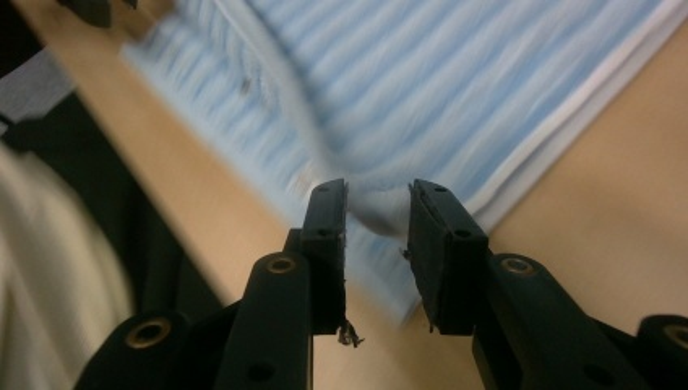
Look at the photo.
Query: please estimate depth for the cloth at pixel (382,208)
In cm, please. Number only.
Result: 14.6
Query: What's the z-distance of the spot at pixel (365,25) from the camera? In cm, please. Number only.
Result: 20.0
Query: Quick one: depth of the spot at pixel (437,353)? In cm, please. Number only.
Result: 13.0
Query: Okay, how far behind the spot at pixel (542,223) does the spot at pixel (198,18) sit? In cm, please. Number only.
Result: 9.1
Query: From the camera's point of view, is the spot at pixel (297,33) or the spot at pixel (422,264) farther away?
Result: spot at pixel (297,33)
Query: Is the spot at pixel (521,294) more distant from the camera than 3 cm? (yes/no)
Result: yes
